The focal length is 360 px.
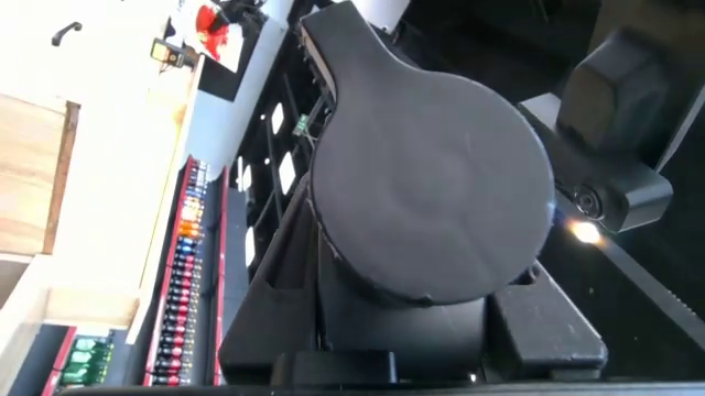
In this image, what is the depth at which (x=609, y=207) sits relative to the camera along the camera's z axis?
0.177 metres

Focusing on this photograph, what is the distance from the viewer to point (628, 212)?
0.169 meters

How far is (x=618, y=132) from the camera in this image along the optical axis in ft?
0.584

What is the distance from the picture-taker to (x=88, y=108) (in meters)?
0.526

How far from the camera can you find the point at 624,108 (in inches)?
6.69

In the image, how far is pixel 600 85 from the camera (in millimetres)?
172

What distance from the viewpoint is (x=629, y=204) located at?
0.167m

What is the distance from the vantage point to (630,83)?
6.53 inches

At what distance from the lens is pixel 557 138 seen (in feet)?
0.660
